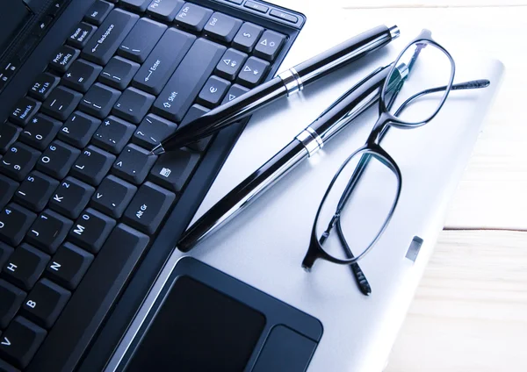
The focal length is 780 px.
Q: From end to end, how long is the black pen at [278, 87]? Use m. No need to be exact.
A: 0.14
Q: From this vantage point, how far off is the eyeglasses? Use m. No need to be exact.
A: 0.37
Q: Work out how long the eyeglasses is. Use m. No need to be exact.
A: 0.12
